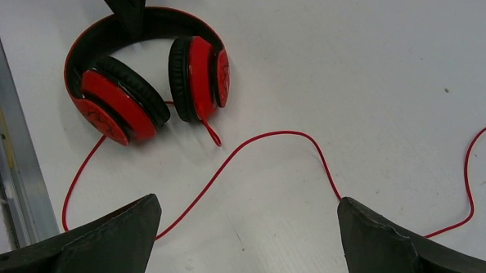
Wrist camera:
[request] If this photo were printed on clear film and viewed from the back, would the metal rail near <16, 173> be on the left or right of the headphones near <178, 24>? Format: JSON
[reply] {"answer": "right"}
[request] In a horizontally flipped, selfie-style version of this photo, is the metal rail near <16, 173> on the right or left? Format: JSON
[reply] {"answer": "right"}
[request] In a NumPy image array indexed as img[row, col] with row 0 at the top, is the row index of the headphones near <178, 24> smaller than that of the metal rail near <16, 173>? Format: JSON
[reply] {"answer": "yes"}
